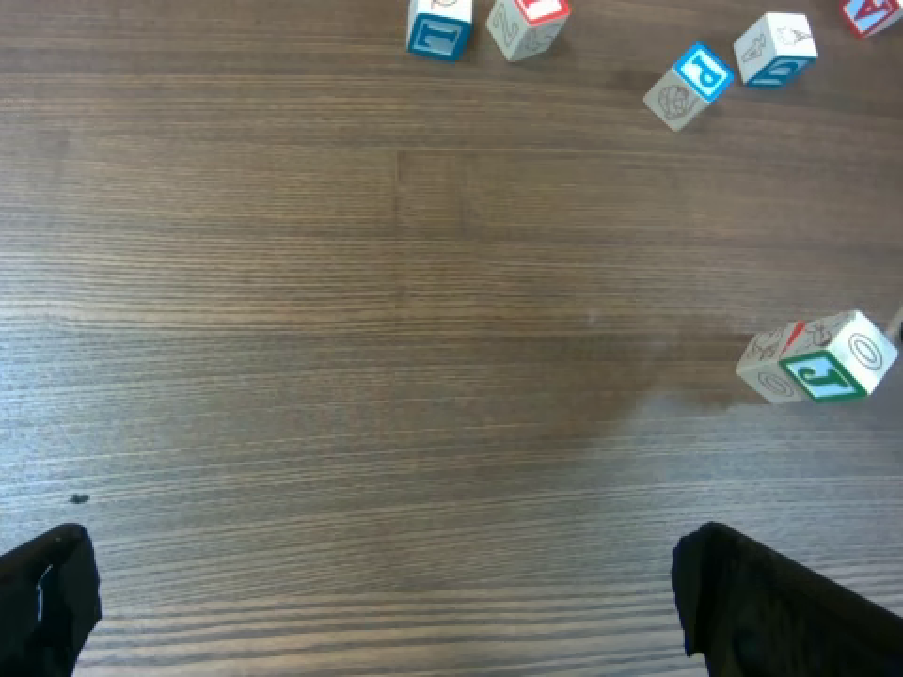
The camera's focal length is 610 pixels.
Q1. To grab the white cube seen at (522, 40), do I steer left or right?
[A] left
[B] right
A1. B

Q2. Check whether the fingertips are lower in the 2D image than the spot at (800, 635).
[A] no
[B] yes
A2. A

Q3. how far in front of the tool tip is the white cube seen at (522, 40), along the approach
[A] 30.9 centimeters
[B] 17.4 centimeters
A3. A

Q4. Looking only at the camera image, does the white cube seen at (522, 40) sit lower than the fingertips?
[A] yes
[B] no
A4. B

